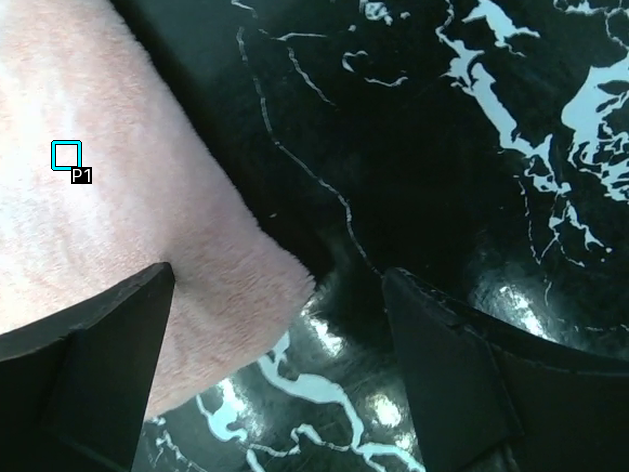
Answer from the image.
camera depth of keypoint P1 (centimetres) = 15.8
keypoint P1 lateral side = left
